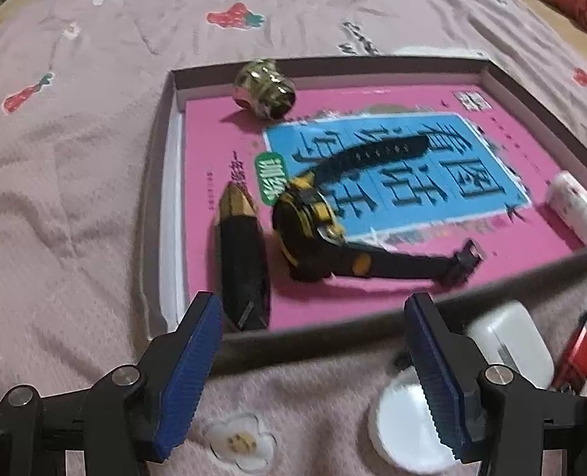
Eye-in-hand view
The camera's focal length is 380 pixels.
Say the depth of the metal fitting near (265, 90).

It's about 0.256 m away.

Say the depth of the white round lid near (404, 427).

It's about 0.147 m away.

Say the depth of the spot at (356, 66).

It's about 0.304 m away.

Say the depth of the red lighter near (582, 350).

It's about 0.166 m away.

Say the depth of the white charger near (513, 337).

It's about 0.162 m away.

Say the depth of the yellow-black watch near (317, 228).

It's about 0.166 m away.

